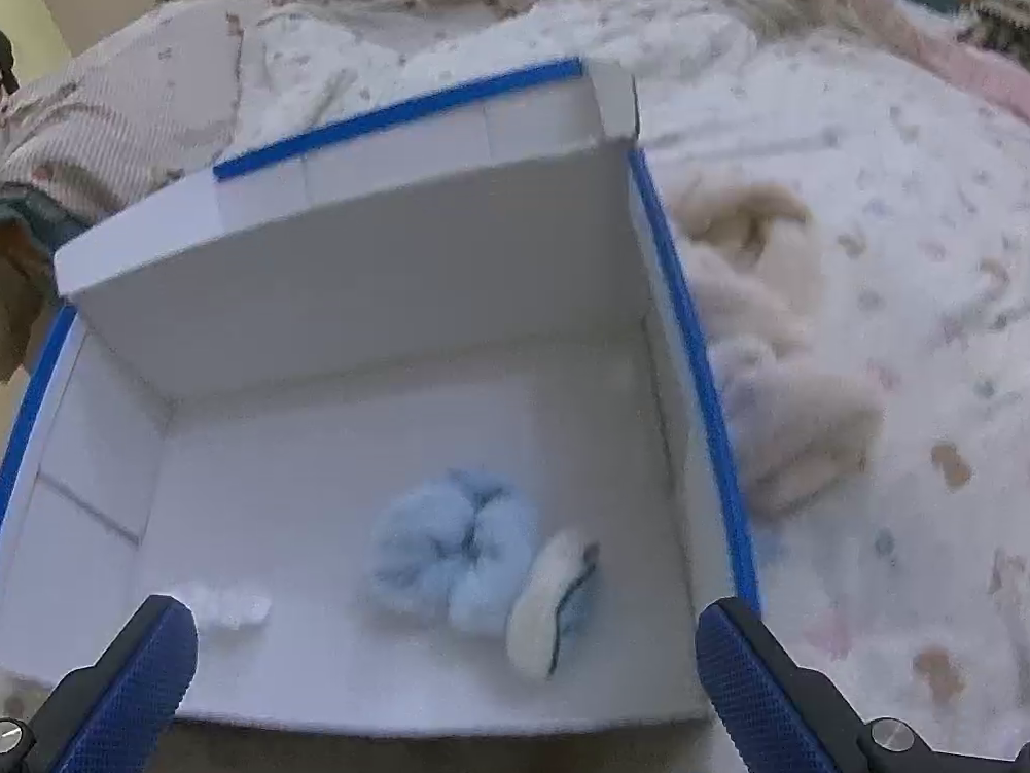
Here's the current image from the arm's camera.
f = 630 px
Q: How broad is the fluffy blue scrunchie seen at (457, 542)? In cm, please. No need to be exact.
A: 7 centimeters
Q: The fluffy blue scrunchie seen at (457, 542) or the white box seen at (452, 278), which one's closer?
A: the fluffy blue scrunchie
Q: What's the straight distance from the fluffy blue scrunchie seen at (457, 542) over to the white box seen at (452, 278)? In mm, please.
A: 138 millimeters
